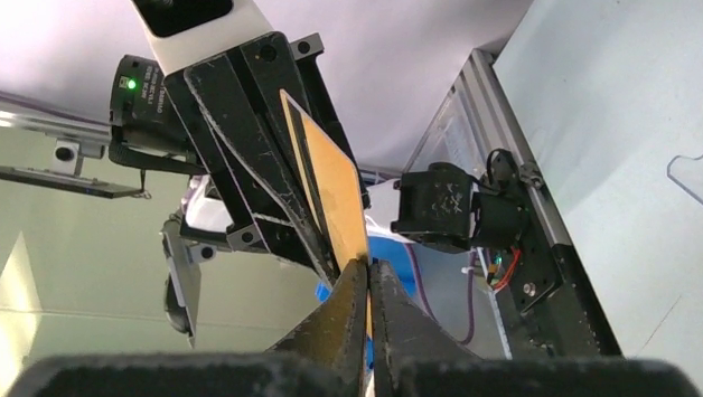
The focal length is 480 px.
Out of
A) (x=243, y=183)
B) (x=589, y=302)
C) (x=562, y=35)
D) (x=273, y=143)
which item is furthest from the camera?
(x=562, y=35)

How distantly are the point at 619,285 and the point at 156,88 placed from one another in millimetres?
398

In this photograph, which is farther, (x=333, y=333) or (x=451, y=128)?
(x=451, y=128)

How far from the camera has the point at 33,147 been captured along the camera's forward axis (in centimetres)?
80.1

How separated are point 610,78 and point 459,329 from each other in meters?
0.364

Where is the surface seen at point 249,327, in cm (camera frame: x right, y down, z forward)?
(-38.3, 48.5, 181.7)

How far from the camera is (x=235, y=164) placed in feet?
0.777

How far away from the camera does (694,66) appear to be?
375mm

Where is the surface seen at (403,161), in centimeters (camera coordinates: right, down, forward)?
(10.2, -7.1, 93.0)

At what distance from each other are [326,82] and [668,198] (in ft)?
1.737

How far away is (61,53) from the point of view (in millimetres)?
700

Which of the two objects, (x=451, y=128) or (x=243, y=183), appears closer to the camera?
(x=243, y=183)

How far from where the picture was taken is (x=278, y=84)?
0.736ft

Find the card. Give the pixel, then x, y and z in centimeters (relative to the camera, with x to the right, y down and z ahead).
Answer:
(330, 195), at (-0.6, -0.1, 14.4)

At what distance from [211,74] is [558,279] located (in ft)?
1.296

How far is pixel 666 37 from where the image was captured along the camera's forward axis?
0.407 metres

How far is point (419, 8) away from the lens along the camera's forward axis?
2.241ft

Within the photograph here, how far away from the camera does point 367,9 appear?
2.236 ft
